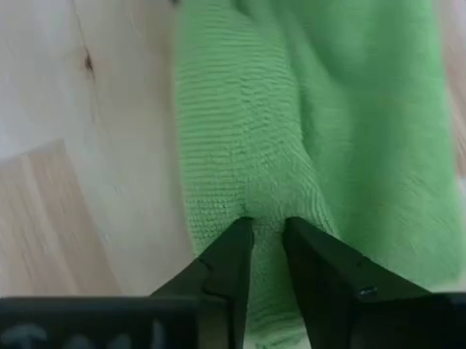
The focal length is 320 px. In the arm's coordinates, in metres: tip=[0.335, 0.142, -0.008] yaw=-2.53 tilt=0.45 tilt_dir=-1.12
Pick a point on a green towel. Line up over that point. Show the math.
Green towel: at (265, 204)
Spot straight below the gripper: (269, 228)
Offset right in the picture ≈ -0.002 m
Offset up in the picture ≈ 0.008 m
Picture right, in the arm's axes = (cos(yaw), sin(yaw)) = (cos(-2.53), sin(-2.53)) = (-0.819, -0.574)
Picture up, in the arm's axes = (-sin(yaw), cos(yaw)) = (0.574, -0.819)
Move = offset right × picture right + offset up × picture up = -0.002 × (-0.819, -0.574) + 0.008 × (0.574, -0.819) = (0.006, -0.005) m
Goal = tip + move = (0.335, 0.142) + (0.006, -0.005) = (0.341, 0.137) m
Length of the move = √(0.006² + (-0.005)²) = 0.008 m
Lined up before moving (within 0.02 m)? 0.008 < 0.02, so yes
